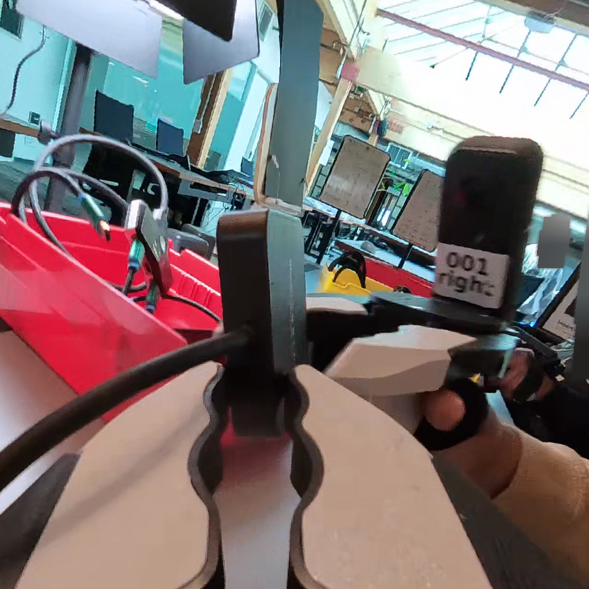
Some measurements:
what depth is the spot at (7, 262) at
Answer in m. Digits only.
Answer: 0.455
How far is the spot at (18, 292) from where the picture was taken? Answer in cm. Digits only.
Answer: 44.7
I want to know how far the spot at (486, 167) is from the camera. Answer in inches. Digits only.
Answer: 10.4
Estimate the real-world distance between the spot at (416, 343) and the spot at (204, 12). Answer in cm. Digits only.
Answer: 45.0
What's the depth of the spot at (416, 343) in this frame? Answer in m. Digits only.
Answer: 0.198
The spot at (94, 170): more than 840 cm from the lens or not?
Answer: no
